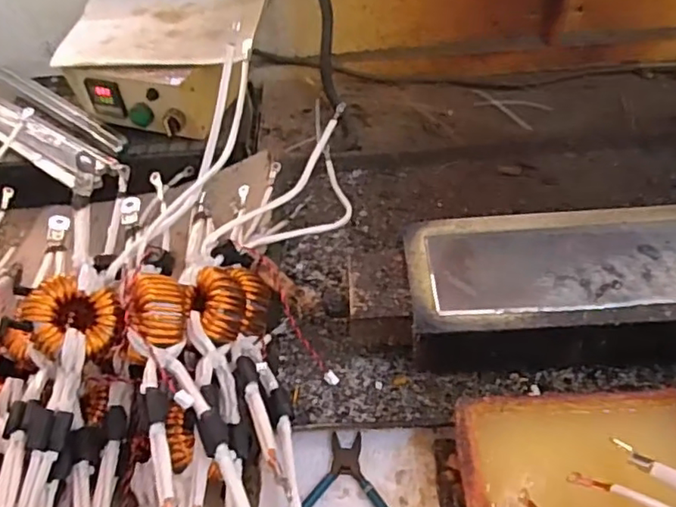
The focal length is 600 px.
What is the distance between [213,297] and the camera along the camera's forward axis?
53.9 cm

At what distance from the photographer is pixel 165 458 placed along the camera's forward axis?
1.410 ft

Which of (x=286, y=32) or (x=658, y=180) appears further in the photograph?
(x=286, y=32)

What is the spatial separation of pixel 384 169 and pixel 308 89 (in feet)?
0.746

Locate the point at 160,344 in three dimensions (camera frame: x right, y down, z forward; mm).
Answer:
(-155, 81, 509)

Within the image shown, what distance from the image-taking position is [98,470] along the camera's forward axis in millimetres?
480

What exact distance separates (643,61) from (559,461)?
748 millimetres

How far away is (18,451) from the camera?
17.93 inches

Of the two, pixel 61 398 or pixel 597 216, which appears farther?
pixel 597 216

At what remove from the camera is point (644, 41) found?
99.7 cm

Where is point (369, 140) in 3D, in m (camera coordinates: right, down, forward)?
(0.043, -0.152, 0.870)

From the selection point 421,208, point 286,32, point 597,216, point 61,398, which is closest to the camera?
point 61,398

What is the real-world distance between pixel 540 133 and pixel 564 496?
53.4cm

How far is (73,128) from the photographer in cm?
83.8

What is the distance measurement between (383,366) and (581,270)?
0.205m

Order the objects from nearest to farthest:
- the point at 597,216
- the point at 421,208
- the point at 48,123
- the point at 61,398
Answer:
the point at 61,398 → the point at 597,216 → the point at 421,208 → the point at 48,123

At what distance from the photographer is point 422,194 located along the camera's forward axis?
774 mm

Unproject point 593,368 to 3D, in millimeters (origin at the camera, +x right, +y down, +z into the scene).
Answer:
(247, 115, 586)

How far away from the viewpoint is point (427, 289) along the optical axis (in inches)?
21.80

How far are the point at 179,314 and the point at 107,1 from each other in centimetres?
56.8

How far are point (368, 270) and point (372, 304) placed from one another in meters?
0.042

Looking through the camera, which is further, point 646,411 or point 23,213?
point 23,213

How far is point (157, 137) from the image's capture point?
2.699ft
